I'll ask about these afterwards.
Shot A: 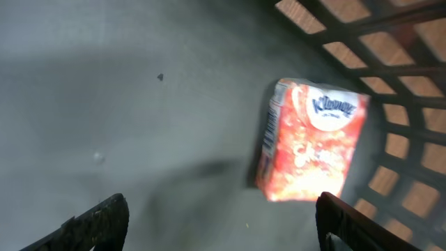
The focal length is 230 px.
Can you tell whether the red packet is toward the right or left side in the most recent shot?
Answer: Right.
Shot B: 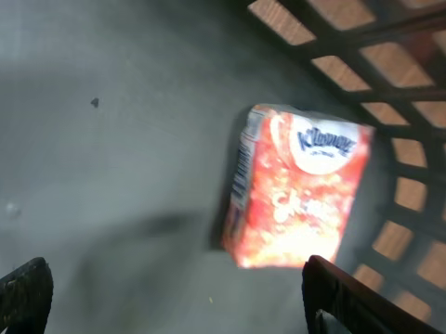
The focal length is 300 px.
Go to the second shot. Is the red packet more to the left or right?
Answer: Right.
